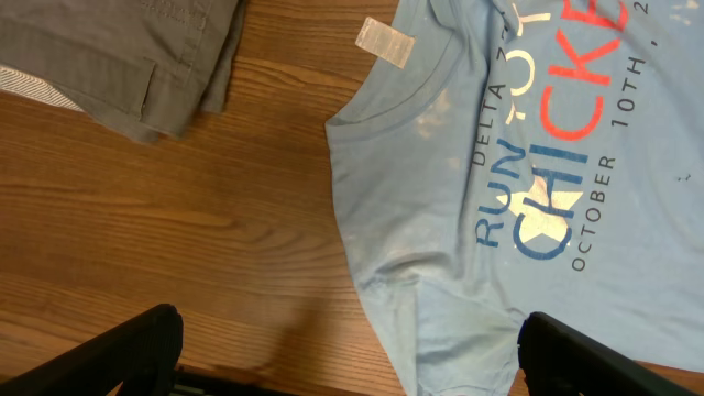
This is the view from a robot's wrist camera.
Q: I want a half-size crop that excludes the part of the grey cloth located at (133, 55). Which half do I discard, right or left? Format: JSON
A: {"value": "left"}
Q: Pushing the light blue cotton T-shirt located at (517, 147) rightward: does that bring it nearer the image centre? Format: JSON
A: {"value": "no"}
